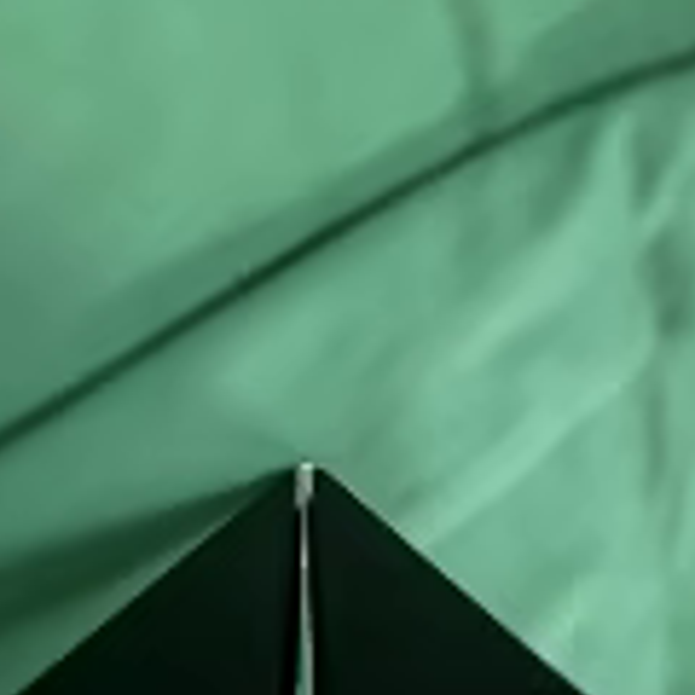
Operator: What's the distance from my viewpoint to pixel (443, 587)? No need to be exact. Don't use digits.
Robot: Fourteen centimetres.
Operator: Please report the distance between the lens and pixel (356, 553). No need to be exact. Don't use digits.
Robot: Fifteen centimetres.
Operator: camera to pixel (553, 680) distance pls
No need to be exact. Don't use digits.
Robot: Thirteen centimetres.
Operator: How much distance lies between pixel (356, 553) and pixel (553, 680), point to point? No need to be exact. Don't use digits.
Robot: Three centimetres.
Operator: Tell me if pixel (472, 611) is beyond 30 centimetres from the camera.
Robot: Nope.
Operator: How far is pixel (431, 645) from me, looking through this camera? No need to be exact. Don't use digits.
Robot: Thirteen centimetres.
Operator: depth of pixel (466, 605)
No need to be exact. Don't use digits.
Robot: Fourteen centimetres.
